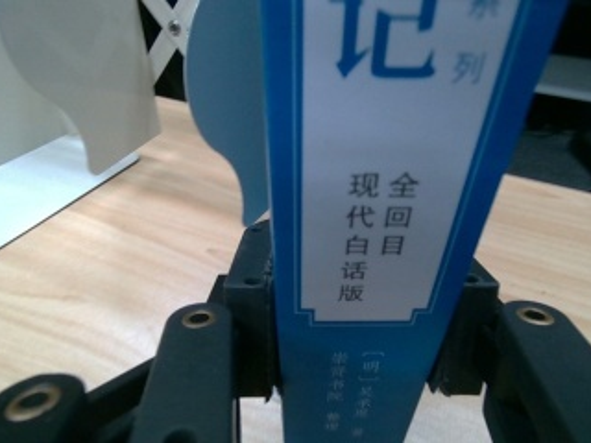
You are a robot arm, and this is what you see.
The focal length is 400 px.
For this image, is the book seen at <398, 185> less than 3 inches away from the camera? Yep
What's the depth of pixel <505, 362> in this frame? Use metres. ~0.066 metres
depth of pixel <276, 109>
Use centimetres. ~4.7 centimetres
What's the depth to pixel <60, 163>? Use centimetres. ~32.1 centimetres
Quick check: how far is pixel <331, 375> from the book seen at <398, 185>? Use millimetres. ~44 millimetres
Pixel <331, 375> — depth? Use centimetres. ~7.8 centimetres
